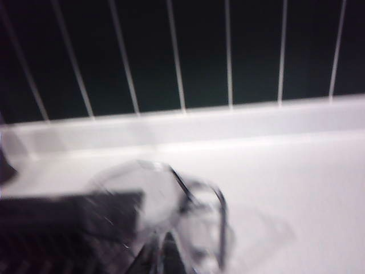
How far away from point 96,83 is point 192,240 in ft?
0.905

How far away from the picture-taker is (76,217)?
0.308m

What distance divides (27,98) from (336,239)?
0.465 m

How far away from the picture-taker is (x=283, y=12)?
0.350 meters

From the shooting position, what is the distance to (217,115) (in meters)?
0.411

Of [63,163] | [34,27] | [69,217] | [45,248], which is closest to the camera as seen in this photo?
[69,217]

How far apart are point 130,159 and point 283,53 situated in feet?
0.922

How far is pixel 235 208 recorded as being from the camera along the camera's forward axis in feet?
0.996

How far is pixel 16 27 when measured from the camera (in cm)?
36.8

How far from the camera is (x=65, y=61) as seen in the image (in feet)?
1.279

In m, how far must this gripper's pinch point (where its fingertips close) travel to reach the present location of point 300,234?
0.219

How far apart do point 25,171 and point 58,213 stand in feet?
0.479

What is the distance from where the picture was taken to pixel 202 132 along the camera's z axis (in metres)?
0.426

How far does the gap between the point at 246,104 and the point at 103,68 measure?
0.227 m

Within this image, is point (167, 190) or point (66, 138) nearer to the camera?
point (167, 190)

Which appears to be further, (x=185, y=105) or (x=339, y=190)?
(x=185, y=105)

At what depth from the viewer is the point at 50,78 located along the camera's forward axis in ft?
1.323

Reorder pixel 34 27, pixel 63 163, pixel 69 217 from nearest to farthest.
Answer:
pixel 69 217 → pixel 34 27 → pixel 63 163

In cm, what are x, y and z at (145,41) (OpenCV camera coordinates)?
(-5.8, -13.6, 37.2)

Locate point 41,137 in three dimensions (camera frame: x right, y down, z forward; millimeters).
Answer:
(-244, 3, 440)

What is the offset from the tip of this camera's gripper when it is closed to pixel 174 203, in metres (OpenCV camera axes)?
(-0.005, 0.046, 0.225)

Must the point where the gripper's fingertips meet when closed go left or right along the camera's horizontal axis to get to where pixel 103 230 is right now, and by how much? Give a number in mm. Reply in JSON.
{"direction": "left", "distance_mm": 83}

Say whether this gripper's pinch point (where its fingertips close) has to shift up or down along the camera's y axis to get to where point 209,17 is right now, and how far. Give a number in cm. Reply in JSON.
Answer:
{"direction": "up", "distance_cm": 19.8}

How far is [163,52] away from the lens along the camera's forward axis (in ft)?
1.245

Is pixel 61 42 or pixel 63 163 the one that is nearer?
pixel 61 42

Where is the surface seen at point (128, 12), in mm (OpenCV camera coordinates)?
(-77, -168, 355)

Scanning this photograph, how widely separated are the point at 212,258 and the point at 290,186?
0.455ft
